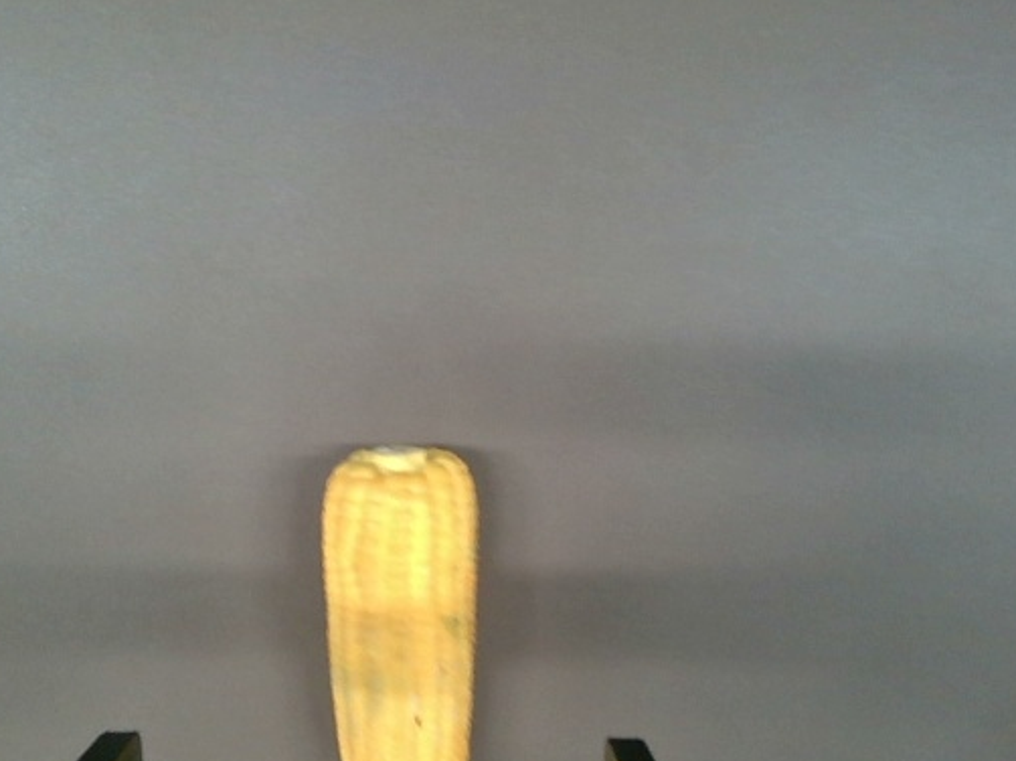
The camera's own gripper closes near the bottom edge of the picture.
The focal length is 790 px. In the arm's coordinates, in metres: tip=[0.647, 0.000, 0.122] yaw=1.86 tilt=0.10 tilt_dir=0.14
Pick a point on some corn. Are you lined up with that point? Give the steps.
Corn: at (401, 660)
Spot straight below the gripper: (398, 608)
Gap right in the picture: about 0.001 m
Gap up in the picture: about -0.018 m
Picture right, in the arm's axes = (cos(yaw), sin(yaw)) = (cos(1.86), sin(1.86)) = (-0.285, 0.958)
Picture up, in the arm's axes = (-sin(yaw), cos(yaw)) = (-0.958, -0.285)
Move = gap right * picture right + gap up * picture up = 0.001 * (-0.285, 0.958) + (-0.018) * (-0.958, -0.285) = (0.017, 0.006) m
Target = tip + move = (0.647, 0.000) + (0.017, 0.006) = (0.664, 0.006) m
Distance to move = sqrt(0.017^2 + 0.006^2) = 0.018 m
Lined up (within 0.02 m)? 0.018 < 0.02, so yes
